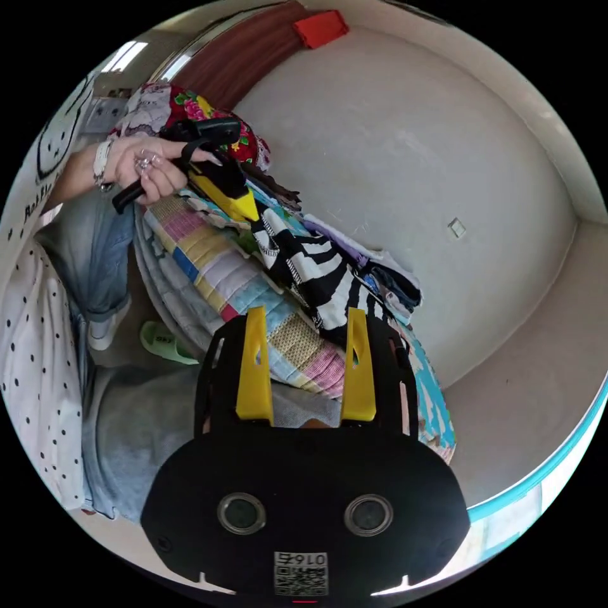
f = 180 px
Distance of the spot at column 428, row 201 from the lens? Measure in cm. Around 84.9 centimeters
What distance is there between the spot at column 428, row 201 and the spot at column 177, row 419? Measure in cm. Around 141.8 centimeters
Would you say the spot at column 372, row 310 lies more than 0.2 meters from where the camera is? Yes
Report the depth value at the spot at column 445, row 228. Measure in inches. Around 34.3 inches
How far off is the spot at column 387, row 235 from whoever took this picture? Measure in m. Around 1.021 meters
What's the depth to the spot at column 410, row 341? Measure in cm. Around 63.8 centimeters
